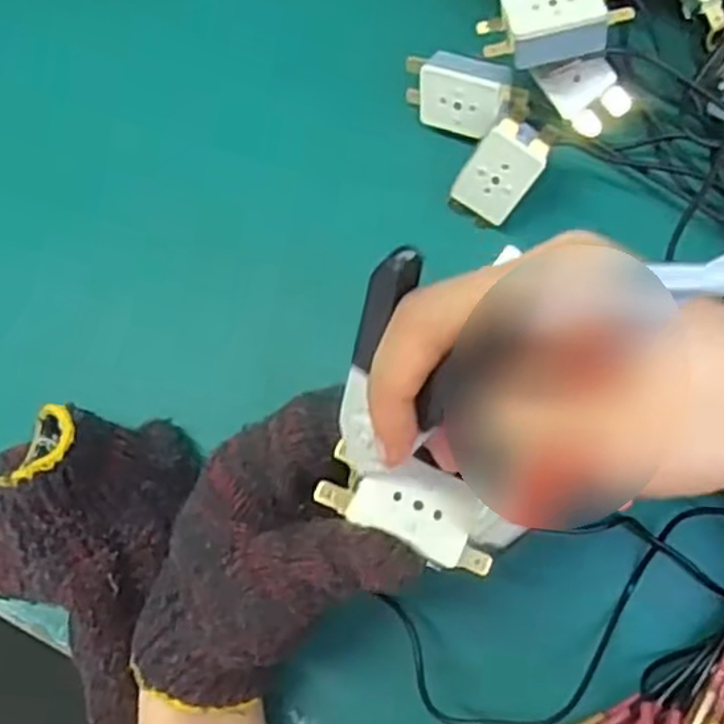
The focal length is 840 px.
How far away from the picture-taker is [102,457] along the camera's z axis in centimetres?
34.9

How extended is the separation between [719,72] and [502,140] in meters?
0.094

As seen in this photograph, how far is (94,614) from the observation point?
0.322 meters

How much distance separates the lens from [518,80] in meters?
0.373

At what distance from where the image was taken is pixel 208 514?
0.289 meters

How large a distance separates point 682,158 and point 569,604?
20.3 centimetres

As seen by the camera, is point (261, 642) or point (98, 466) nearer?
point (261, 642)

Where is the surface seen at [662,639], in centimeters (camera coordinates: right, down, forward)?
(12.5, 11.6, 33.1)

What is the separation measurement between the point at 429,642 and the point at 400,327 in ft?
0.642

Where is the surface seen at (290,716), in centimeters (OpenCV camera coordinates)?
(-3.1, 15.3, 35.0)

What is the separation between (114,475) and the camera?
0.349m

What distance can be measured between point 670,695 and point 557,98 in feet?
0.835

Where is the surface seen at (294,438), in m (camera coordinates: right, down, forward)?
(-0.022, 0.026, 0.274)

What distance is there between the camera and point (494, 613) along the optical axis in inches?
14.03

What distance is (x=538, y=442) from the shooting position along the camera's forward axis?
8.48 inches

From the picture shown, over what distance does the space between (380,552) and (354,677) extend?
5.24 inches

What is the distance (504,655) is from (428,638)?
3.4 cm

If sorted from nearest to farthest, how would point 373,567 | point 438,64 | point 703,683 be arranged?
point 373,567 → point 703,683 → point 438,64

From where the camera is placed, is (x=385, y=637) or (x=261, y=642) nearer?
(x=261, y=642)

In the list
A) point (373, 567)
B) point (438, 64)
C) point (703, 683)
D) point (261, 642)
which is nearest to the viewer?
point (373, 567)

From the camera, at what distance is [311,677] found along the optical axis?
35.3 cm

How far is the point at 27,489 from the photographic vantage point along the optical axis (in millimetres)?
321
